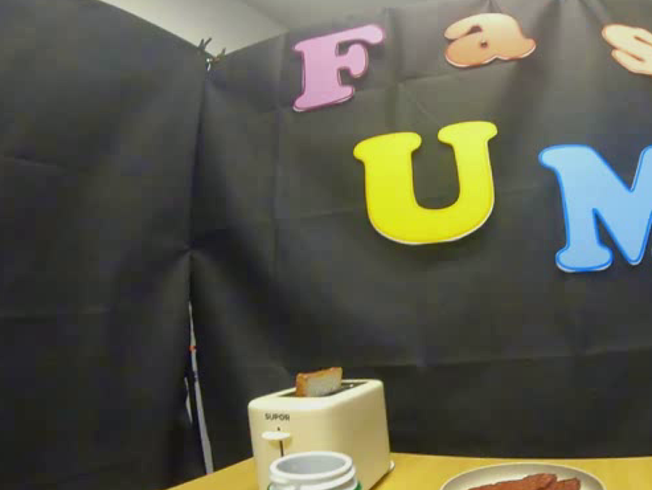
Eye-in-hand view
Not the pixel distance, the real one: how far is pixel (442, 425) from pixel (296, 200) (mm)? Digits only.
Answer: 649
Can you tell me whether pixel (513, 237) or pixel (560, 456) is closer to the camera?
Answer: pixel (560, 456)
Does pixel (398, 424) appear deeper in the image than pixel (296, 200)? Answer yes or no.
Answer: No
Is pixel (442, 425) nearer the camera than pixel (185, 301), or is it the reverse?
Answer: pixel (442, 425)
